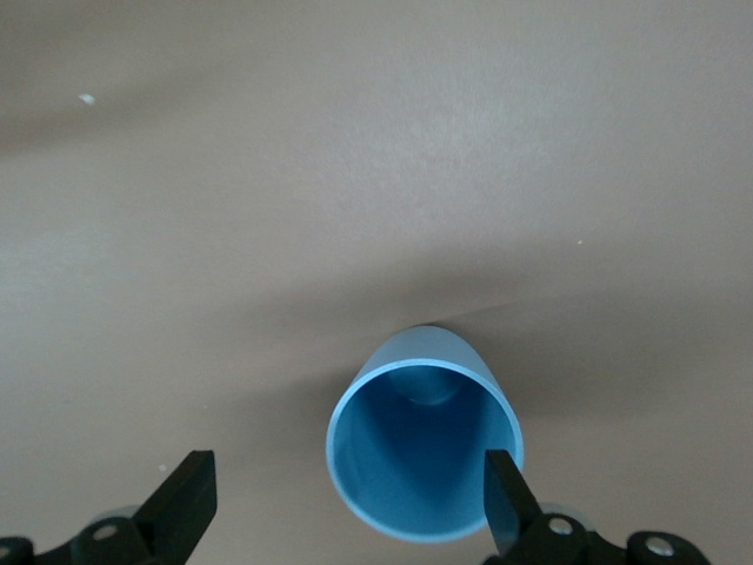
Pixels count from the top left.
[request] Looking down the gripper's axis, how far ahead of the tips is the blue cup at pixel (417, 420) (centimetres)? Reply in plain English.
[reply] The fingertips would draw even with the blue cup at pixel (417, 420) after a forward move of 11.4cm.
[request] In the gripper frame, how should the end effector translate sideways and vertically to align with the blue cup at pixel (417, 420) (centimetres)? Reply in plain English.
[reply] The sideways and vertical offset from the gripper's axis to the blue cup at pixel (417, 420) is 3.3cm to the right and 3.0cm down.
